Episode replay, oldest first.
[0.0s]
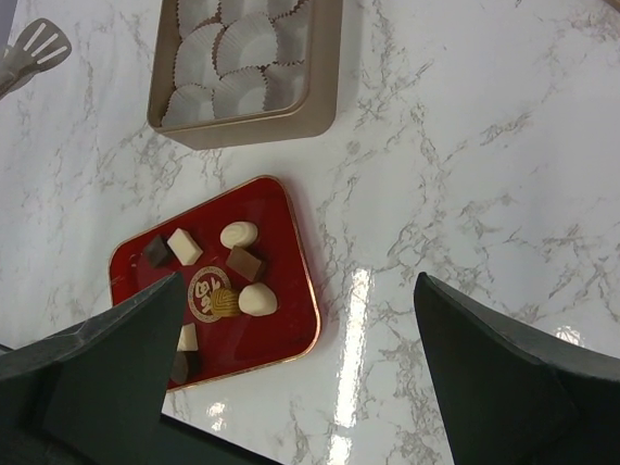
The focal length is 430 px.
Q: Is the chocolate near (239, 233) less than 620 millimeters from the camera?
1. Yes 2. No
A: 1. Yes
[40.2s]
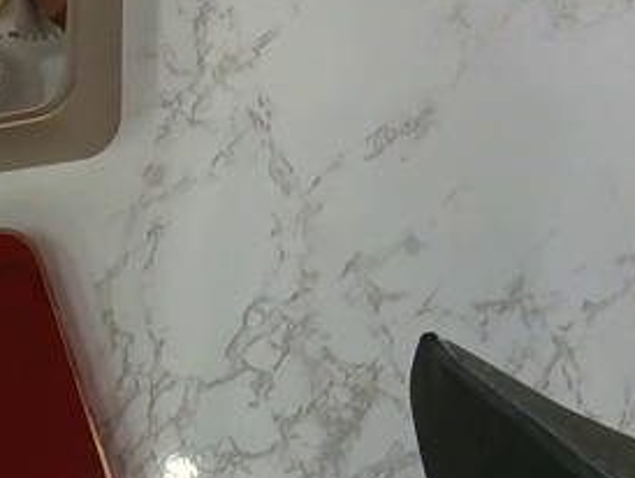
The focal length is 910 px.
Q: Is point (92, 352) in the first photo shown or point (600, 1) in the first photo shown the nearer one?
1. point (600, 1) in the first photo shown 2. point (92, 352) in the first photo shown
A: 2. point (92, 352) in the first photo shown
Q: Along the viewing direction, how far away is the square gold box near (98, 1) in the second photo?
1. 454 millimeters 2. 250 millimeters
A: 1. 454 millimeters
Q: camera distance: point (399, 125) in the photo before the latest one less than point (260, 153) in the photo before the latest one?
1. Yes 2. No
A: 1. Yes
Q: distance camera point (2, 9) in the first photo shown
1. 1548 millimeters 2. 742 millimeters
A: 2. 742 millimeters
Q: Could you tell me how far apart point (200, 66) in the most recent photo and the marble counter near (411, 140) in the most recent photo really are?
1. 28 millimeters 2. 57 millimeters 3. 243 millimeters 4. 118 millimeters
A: 4. 118 millimeters
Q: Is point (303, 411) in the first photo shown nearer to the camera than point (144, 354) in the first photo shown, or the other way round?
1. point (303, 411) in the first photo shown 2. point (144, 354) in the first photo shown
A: 2. point (144, 354) in the first photo shown
